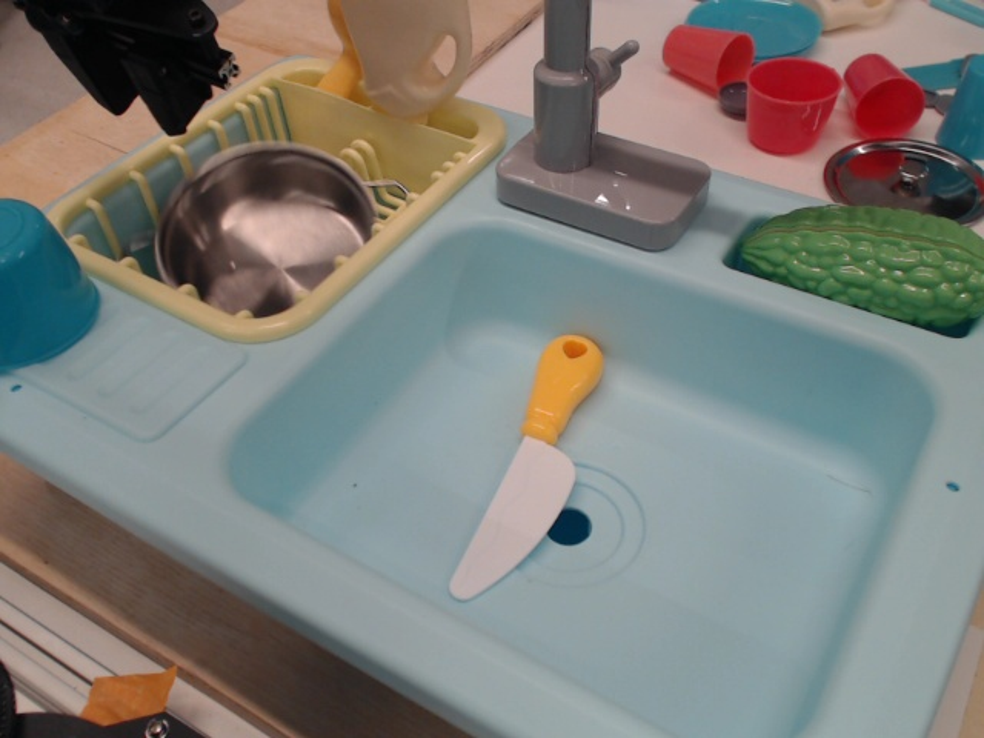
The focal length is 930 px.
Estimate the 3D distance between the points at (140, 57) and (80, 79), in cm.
5.3
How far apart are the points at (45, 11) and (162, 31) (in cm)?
6.1
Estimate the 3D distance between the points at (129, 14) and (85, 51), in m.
0.05
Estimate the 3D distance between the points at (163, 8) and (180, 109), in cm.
4.6
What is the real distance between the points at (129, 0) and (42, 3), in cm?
4.7
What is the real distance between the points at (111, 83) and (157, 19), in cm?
7.0
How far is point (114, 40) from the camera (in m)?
0.35
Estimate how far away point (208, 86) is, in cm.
38.2
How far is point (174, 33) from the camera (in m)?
0.32
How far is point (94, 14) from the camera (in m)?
0.33
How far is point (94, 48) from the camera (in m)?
0.37
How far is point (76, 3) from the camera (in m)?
0.33
